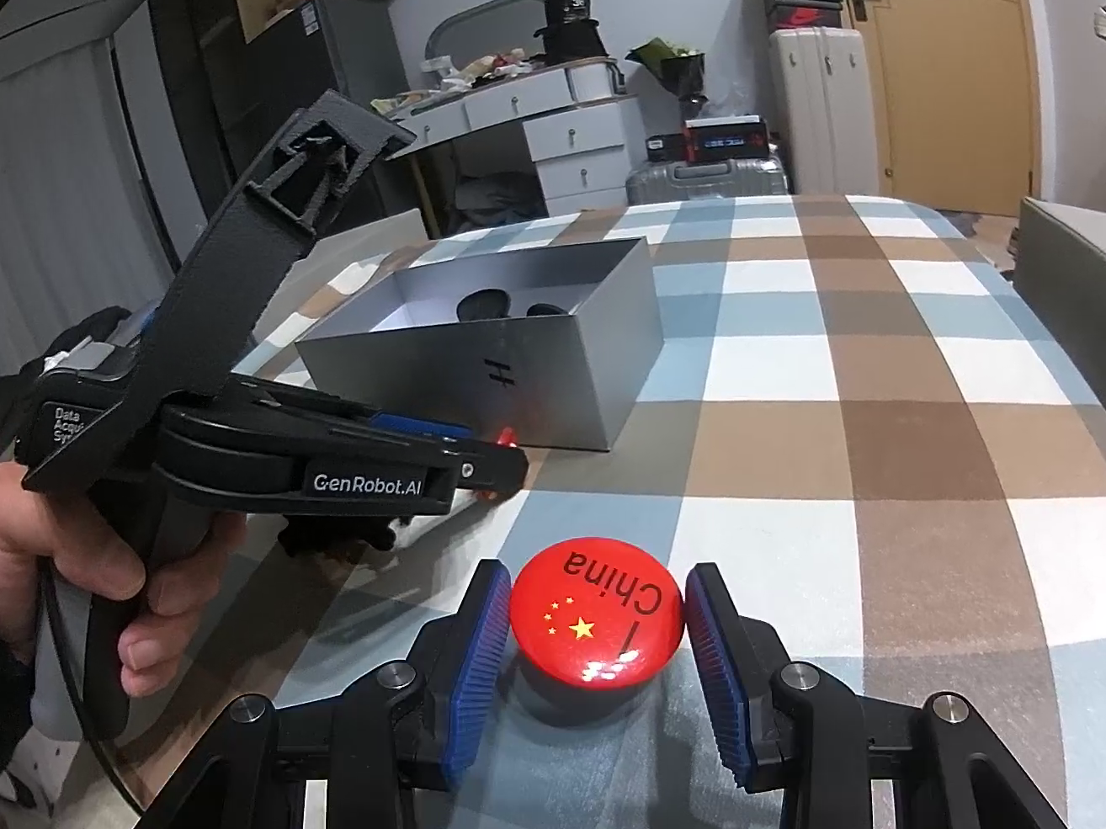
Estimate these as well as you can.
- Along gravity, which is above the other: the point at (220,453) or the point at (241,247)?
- It's the point at (241,247).
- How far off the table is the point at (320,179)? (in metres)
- It's 0.140m up.
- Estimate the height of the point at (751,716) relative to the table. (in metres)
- It's 0.061m up.
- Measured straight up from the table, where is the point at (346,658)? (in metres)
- It's 0.000m up.
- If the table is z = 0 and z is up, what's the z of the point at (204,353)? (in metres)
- Its height is 0.117m.
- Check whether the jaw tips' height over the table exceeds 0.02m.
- Yep
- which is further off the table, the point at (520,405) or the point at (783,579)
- The point at (520,405) is higher.
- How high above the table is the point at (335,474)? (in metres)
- Its height is 0.078m.
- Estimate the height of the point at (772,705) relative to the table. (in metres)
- Its height is 0.059m.
